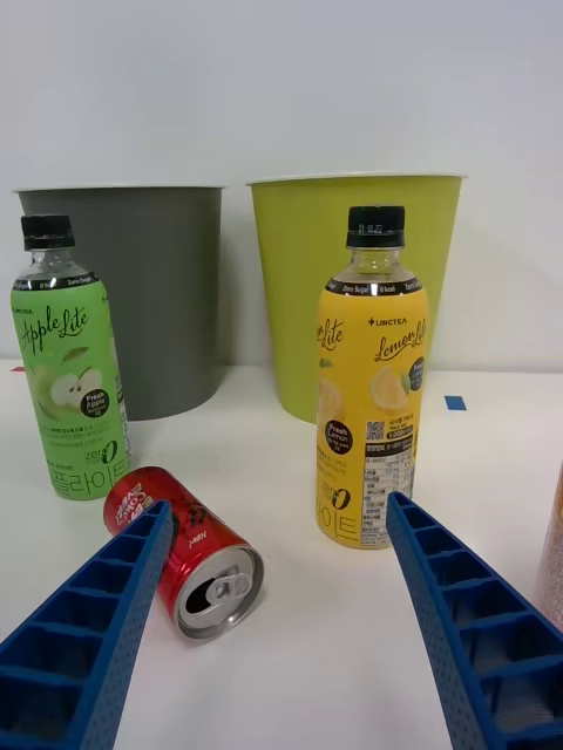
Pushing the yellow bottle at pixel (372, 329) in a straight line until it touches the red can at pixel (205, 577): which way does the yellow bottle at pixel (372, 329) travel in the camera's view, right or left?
Left.
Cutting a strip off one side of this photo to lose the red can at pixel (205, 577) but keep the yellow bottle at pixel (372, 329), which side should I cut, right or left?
Left.
